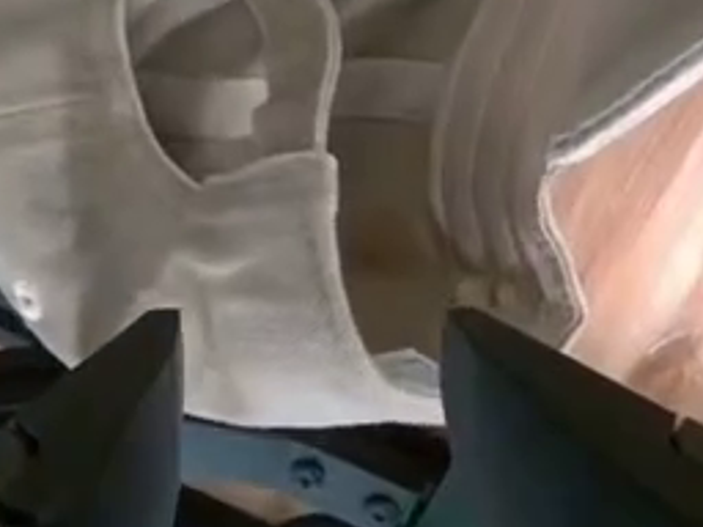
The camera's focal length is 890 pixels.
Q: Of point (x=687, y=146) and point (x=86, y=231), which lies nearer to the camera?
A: point (x=86, y=231)
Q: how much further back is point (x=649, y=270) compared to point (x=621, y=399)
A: ~13.8 cm
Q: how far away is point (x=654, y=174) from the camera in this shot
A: ~21.2 cm
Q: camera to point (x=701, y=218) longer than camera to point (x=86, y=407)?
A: yep
